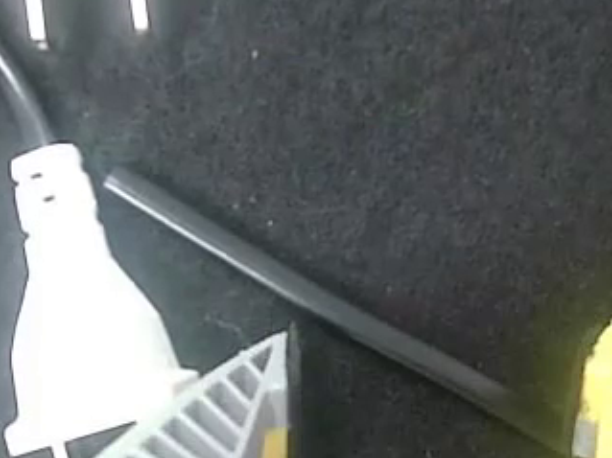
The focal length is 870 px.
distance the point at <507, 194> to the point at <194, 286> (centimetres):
4.7
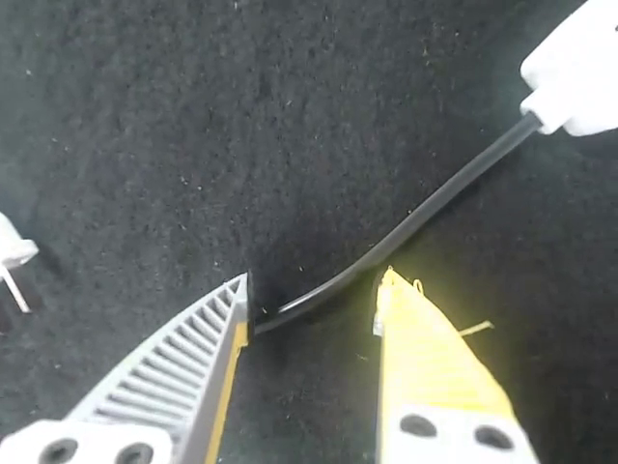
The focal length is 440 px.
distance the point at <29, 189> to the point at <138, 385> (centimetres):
7.9
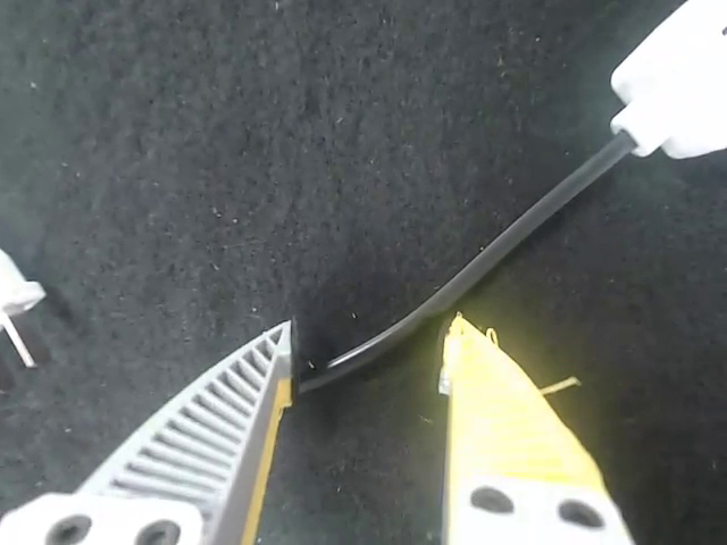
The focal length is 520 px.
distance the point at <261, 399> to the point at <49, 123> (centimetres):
9.1
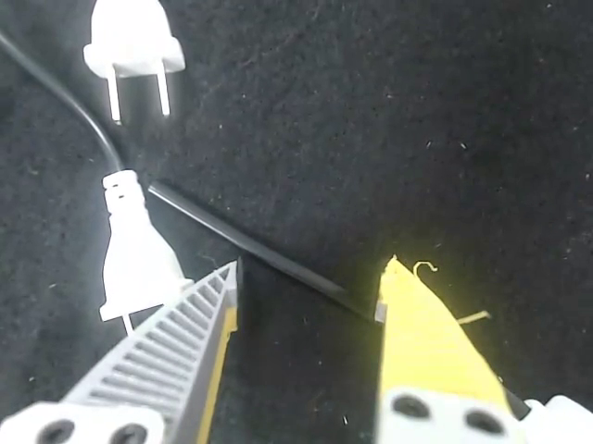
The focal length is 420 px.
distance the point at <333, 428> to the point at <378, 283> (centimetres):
4.6
